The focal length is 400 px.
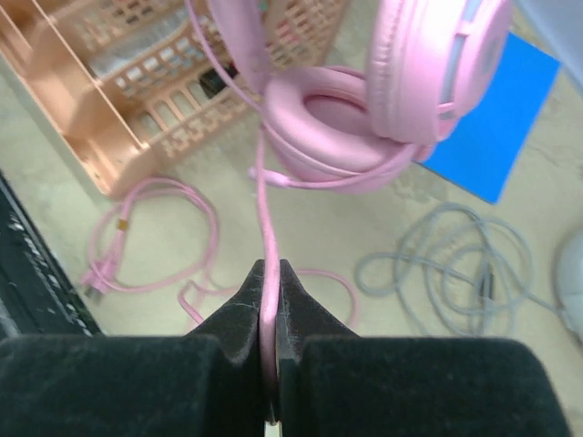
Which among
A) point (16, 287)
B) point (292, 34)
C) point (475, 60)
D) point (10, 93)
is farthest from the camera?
point (10, 93)

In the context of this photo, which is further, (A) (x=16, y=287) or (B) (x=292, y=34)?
(A) (x=16, y=287)

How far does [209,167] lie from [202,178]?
1.7 centimetres

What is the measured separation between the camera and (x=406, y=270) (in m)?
0.49

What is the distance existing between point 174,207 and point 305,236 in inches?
6.33

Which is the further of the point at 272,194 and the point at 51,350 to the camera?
the point at 272,194

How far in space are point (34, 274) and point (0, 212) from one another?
0.08m

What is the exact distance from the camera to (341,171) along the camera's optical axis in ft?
0.81

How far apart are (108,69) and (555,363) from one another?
0.66 m

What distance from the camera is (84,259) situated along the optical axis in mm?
440

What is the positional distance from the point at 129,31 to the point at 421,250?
1.470 ft

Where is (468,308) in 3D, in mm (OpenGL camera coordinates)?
(222, -113, -501)

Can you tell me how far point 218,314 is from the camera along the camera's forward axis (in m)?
0.09

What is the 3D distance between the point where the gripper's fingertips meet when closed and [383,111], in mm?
113

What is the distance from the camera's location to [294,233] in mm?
482

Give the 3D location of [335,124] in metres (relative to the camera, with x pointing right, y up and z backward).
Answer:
(0.030, 0.064, -0.272)

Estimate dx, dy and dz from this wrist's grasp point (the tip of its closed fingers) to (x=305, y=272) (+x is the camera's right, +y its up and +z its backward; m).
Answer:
(0.024, -0.047, -0.326)

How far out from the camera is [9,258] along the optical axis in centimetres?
42.3

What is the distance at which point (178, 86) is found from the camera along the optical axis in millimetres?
480

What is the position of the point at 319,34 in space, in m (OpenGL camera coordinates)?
(0.029, 0.198, -0.428)

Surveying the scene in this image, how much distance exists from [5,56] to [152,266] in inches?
11.00

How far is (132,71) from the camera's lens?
0.42 meters

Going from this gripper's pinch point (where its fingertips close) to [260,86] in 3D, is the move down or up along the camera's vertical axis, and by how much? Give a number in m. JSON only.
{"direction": "up", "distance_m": 0.112}

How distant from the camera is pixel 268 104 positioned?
10.20 inches

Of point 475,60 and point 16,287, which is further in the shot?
point 16,287

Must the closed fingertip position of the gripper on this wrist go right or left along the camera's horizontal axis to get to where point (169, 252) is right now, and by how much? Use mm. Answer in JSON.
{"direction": "left", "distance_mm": 135}

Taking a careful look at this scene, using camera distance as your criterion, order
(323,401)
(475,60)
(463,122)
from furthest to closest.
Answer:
1. (463,122)
2. (475,60)
3. (323,401)
